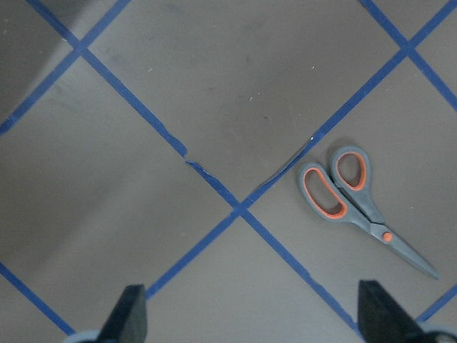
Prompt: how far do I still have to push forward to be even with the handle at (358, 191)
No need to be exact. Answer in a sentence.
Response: The handle at (358, 191) is 215 mm ahead.

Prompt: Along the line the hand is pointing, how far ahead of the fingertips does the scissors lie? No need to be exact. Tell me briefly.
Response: 222 mm from the fingertips.

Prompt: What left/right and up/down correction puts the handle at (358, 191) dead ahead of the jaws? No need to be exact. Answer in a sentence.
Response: That's 130 mm right and 5 mm up.

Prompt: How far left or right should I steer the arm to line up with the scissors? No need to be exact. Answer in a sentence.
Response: My estimate is 134 mm right.

